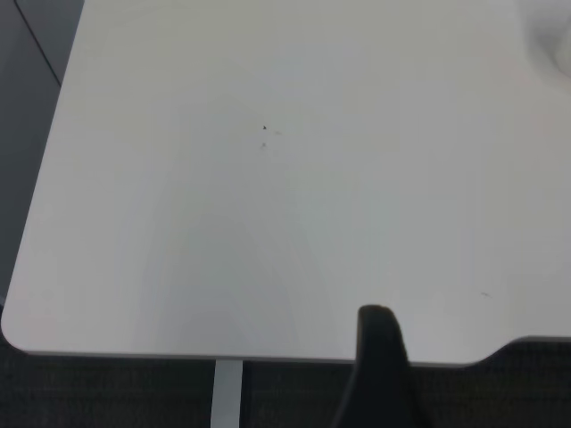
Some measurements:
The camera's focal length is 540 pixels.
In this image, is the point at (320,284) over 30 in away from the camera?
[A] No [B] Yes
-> A
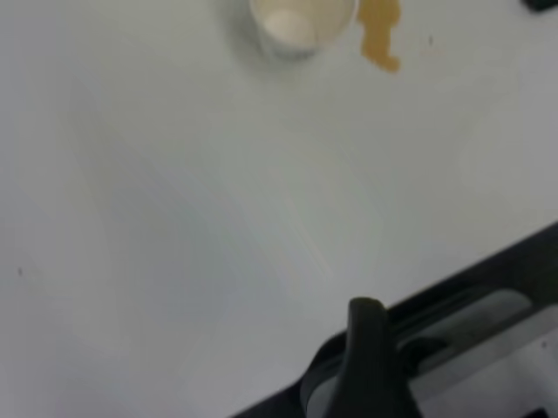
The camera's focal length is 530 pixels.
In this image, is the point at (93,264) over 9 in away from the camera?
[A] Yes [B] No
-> A
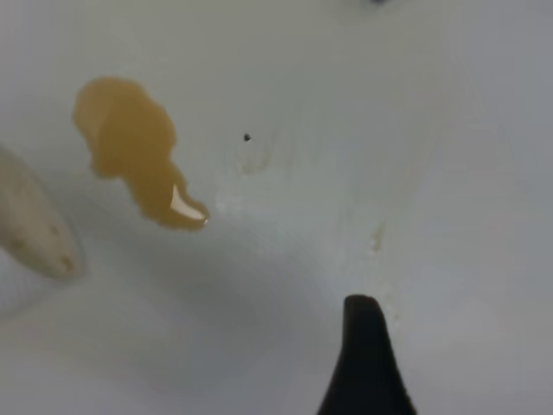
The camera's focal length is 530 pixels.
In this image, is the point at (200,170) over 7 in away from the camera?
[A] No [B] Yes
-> B
